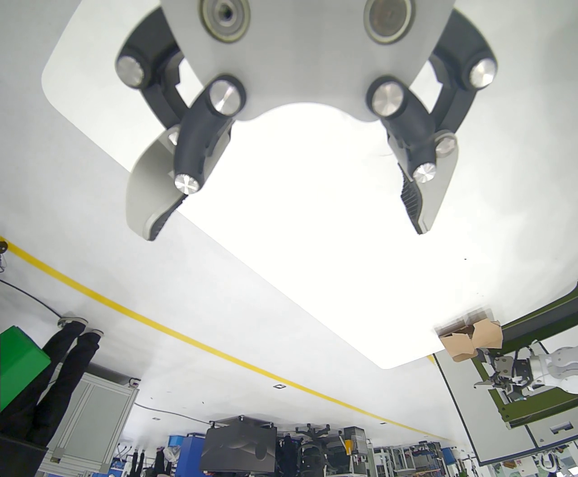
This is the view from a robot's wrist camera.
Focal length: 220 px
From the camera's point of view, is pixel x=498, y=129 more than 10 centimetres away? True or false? true
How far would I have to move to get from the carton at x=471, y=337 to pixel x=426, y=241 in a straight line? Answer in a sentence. Taking depth into account, the carton at x=471, y=337 and pixel x=426, y=241 are 36.0 centimetres apart.
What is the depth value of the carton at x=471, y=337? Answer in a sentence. The photo places the carton at x=471, y=337 at a depth of 53.5 centimetres.
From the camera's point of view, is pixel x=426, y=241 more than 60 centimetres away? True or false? false
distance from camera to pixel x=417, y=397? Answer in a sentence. In this image, the depth of pixel x=417, y=397 is roughly 217.5 centimetres.
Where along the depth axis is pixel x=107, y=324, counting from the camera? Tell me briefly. The distance between the lens and pixel x=107, y=324 is 163.2 centimetres.
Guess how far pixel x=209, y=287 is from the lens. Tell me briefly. The photo places pixel x=209, y=287 at a depth of 136.6 centimetres.
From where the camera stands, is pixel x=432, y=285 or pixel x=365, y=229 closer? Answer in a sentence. Comparing pixel x=432, y=285 with pixel x=365, y=229, the nearer to the camera is pixel x=365, y=229.
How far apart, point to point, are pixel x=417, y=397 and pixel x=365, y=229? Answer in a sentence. The segment joining pixel x=417, y=397 and pixel x=365, y=229 has a length of 267.3 centimetres.
